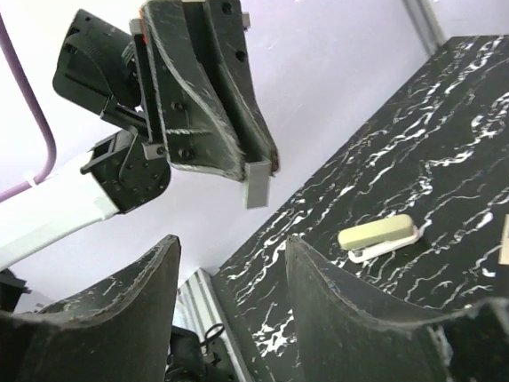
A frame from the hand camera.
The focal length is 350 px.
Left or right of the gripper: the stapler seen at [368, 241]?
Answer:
right
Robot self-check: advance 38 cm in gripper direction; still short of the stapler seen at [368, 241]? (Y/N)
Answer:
N
